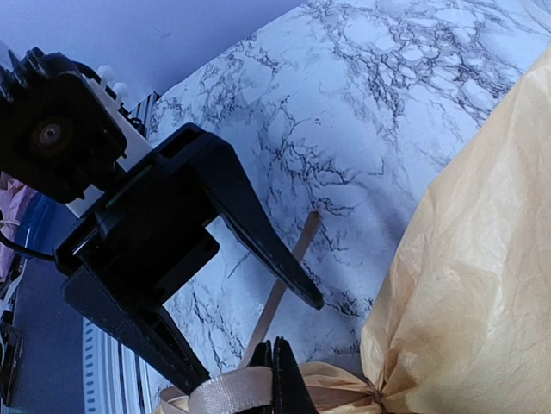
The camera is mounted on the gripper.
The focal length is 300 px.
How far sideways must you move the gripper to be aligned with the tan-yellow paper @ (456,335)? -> right by 64 mm
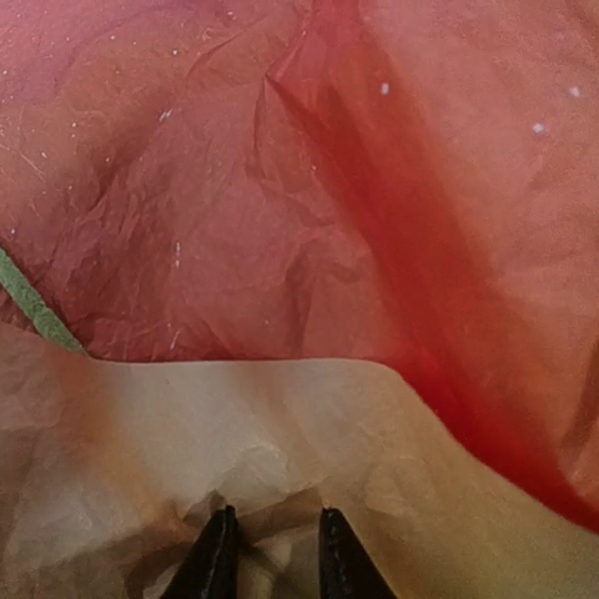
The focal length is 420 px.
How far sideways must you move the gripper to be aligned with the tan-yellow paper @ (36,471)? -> left by 63 mm
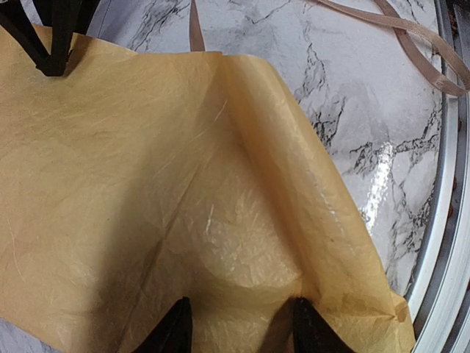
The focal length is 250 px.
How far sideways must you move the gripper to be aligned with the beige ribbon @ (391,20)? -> right by 99 mm
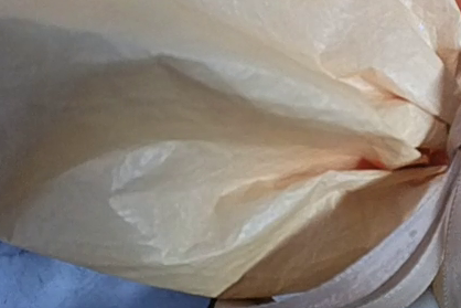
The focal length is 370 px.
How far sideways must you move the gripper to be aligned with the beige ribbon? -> right by 41 mm
